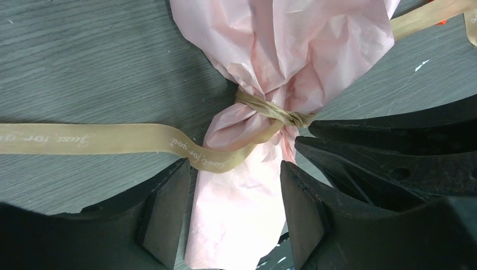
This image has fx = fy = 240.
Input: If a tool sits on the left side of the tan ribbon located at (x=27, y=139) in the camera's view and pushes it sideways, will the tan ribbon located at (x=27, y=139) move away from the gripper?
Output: No
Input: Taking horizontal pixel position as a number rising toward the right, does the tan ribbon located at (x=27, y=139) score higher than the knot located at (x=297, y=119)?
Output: No
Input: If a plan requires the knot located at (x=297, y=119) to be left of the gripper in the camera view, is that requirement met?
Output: No
